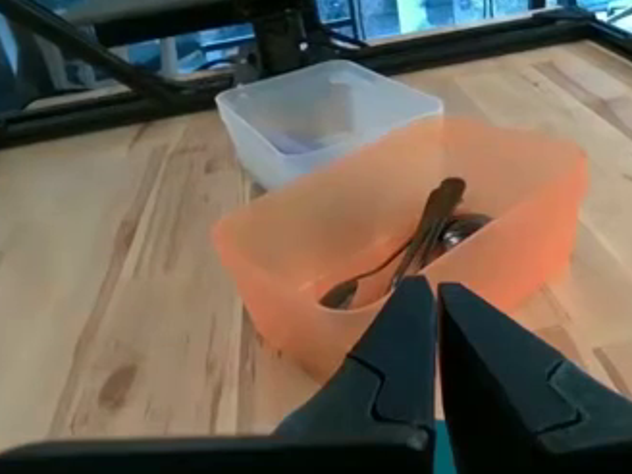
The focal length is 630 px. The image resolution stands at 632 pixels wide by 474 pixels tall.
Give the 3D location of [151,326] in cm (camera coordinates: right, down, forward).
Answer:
(-9.7, 5.3, 39.2)

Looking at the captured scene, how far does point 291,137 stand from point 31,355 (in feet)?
0.94

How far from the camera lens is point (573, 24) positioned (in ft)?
2.35

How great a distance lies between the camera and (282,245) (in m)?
0.37

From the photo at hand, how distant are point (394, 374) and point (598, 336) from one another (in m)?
0.27

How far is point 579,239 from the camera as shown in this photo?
37.7 centimetres

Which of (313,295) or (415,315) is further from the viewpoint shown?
(313,295)

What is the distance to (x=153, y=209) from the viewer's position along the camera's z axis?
532mm

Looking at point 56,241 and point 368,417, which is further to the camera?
point 56,241

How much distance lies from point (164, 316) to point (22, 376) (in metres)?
0.08

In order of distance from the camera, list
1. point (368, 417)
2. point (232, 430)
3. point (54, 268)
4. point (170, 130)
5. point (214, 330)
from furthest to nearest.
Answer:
point (170, 130) > point (54, 268) > point (214, 330) > point (232, 430) > point (368, 417)

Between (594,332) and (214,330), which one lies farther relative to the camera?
(214,330)

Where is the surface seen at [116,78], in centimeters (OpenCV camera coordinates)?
(-21.8, -17.7, 70.8)

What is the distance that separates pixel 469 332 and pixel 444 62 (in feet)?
2.27

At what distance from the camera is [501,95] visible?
1.991 ft

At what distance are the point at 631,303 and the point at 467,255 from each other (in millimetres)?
107

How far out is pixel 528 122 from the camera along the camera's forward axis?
540 millimetres

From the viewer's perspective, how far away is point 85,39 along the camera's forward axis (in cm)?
69.1

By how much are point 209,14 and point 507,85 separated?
24.68 inches

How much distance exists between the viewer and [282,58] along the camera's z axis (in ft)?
2.27

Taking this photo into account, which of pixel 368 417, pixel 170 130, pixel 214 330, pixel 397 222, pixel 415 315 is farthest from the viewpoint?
pixel 170 130

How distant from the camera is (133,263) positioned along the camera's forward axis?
463 mm

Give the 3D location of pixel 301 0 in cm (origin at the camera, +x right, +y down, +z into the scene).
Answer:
(-1.5, -25.8, 67.2)
